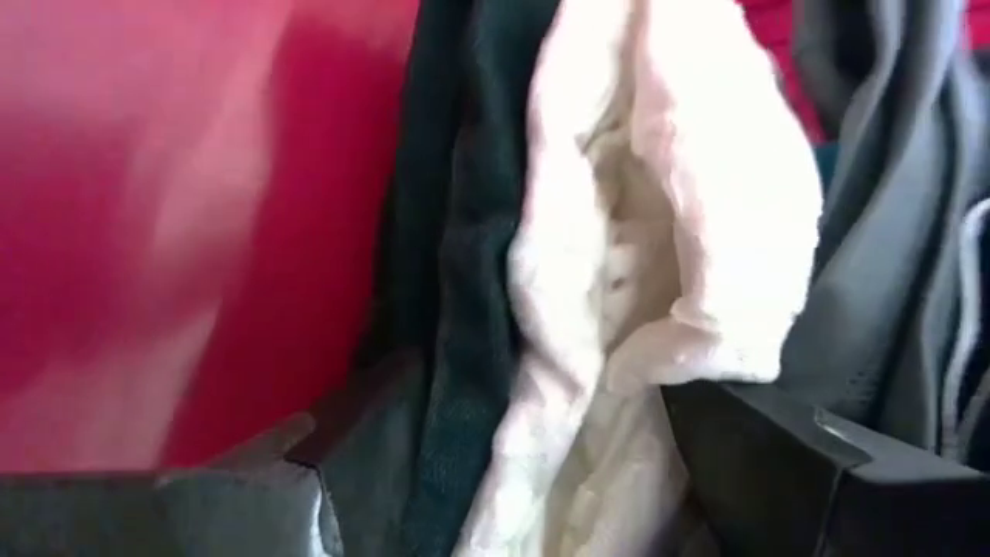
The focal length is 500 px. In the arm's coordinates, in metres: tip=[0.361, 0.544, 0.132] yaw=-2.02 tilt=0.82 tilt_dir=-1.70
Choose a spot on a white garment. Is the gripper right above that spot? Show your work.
White garment: pixel (650, 265)
Where the gripper would land: (545, 370)
Offset right in the image ≈ 0.011 m
Offset up in the image ≈ 0.024 m
Image right, in the arm's axes = (cos(yaw), sin(yaw)) = (cos(-2.02), sin(-2.02)) = (-0.434, -0.901)
Image up, in the arm's axes = (-sin(yaw), cos(yaw)) = (0.901, -0.434)
Move = offset right * image right + offset up * image up = 0.011 * (-0.434, -0.901) + 0.024 * (0.901, -0.434) = (0.017, -0.020) m
New position = tip + move = (0.361, 0.544) + (0.017, -0.020) = (0.378, 0.524) m
Length of the move = sqrt(0.017^2 + (-0.020)^2) = 0.026 m
Lined up (within 0.02 m)? 0.026 >= 0.02, so no
